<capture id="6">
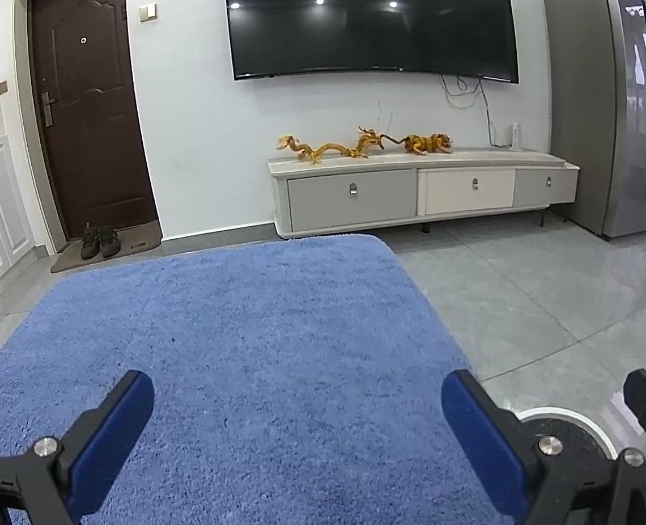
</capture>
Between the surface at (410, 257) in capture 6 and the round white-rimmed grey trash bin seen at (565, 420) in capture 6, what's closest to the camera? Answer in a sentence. That's the round white-rimmed grey trash bin seen at (565, 420) in capture 6.
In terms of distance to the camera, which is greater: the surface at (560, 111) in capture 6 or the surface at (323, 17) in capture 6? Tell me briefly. The surface at (560, 111) in capture 6.
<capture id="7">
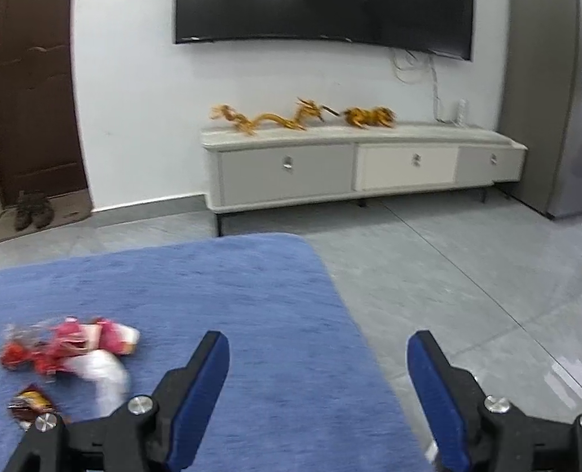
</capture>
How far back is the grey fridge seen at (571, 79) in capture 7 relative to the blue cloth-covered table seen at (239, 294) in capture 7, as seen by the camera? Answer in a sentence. It's 2.9ft farther away.
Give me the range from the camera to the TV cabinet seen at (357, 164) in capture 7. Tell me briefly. 4.9ft or so.
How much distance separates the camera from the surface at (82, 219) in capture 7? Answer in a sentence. Its depth is about 5.4ft.
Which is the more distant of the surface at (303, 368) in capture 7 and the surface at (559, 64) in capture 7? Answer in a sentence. My answer is the surface at (559, 64) in capture 7.
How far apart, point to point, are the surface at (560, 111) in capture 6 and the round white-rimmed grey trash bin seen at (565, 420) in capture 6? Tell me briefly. About 7.0ft apart.
